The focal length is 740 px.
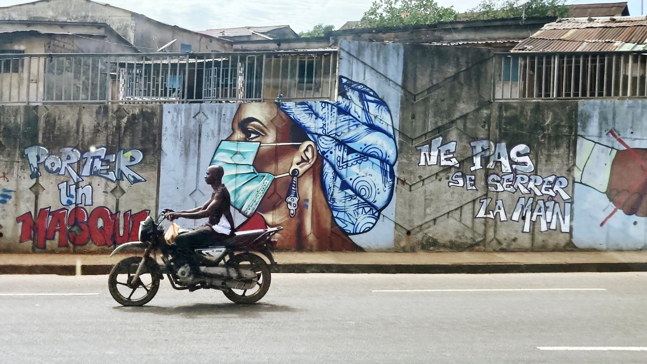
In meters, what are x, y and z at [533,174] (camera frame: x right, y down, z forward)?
(3.86, -0.14, 13.84)

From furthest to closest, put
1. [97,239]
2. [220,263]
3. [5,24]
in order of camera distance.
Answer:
[5,24] > [97,239] > [220,263]

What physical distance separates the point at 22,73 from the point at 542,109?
967cm

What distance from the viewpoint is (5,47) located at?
21067 mm

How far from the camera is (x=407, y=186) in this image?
13781 millimetres

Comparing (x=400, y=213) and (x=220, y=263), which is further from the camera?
(x=400, y=213)

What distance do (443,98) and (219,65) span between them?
420 cm

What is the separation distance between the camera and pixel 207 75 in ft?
45.3

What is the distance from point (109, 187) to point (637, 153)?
9701mm

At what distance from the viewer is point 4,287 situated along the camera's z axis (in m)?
10.3

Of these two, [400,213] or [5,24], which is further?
[5,24]

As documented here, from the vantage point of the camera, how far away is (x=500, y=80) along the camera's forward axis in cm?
1385

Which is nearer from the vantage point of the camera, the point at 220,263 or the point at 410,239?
the point at 220,263

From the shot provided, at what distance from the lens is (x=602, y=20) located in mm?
19759

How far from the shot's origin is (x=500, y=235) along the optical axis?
1384cm

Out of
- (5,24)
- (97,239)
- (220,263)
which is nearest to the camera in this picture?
(220,263)

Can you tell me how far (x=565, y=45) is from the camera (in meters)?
16.4

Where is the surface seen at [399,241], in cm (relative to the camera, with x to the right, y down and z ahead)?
(140, 110, 1383)

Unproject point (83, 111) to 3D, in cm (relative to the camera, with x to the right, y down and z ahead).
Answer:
(-445, -131, 1363)

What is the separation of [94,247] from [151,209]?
1.26m

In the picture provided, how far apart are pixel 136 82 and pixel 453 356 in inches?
376

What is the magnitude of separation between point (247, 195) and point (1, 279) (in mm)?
4488

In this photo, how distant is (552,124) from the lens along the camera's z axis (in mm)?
13835
